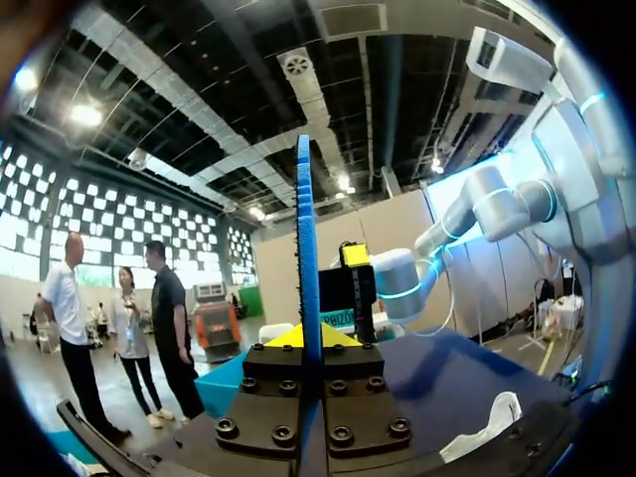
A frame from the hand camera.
From the lens, pixel <457, 110> is about 12.4 feet away.
The distance from the camera to pixel <366, 233> is 7.8 feet.
Between pixel <246, 108> and pixel <223, 191>, the one closer to the camera is pixel <246, 108>.
The Euclidean distance from pixel <201, 118> to pixel <214, 283> measures 11.1 feet.
Along the camera's viewing axis, pixel <201, 118> is 11.0 feet out.
In camera coordinates, pixel <378, 101> has a depth of 13.0 feet.
